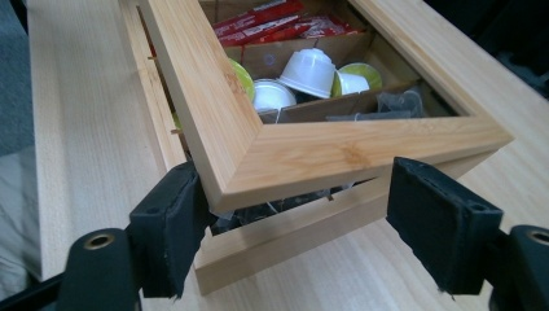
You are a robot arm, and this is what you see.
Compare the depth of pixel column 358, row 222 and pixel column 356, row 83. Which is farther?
Pixel column 356, row 83
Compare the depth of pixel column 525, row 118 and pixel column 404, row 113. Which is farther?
Pixel column 525, row 118
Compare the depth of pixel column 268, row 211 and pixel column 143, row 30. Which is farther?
Pixel column 143, row 30
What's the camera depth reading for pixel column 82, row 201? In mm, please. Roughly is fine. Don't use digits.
Two hundred five millimetres
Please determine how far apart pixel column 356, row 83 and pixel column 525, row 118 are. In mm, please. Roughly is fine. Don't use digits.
Two hundred eighty-eight millimetres
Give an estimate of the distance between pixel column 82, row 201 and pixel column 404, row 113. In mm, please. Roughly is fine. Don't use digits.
Two hundred fifty-three millimetres
